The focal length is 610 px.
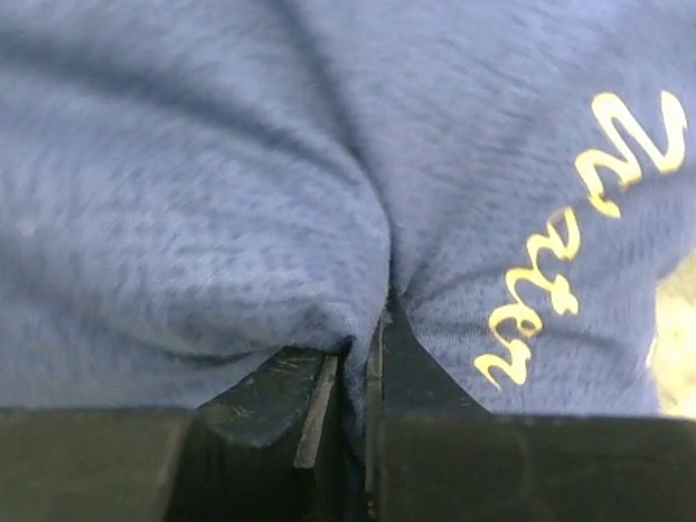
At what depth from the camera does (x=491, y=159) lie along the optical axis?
0.410ft

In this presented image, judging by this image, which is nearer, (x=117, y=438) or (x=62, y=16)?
(x=117, y=438)

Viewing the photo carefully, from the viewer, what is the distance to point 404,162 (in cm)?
12.2

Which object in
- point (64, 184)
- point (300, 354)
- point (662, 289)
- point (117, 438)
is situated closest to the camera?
point (117, 438)

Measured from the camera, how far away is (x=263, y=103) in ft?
0.397

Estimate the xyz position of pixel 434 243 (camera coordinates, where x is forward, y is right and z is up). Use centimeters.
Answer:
(12.5, 1.8, 0.4)

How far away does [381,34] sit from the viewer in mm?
122

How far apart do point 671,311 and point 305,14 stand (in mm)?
264

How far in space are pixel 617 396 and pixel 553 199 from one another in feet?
0.162

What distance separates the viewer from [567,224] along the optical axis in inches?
5.14

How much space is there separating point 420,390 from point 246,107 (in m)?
0.068

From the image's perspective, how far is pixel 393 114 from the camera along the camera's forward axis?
121 mm

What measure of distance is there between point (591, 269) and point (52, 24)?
126 mm

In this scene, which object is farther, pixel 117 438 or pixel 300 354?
pixel 300 354

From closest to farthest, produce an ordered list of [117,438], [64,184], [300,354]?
[117,438] < [300,354] < [64,184]

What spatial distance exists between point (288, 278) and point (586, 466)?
0.082m

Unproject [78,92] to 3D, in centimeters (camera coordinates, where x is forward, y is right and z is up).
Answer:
(12.6, -5.5, 3.5)

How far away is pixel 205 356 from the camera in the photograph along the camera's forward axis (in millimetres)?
120

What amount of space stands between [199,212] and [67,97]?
0.129 ft

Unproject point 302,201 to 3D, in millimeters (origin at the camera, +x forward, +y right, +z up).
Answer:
(118, -9, 12)

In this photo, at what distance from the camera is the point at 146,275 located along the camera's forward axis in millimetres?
115

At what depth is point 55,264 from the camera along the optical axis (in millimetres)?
122
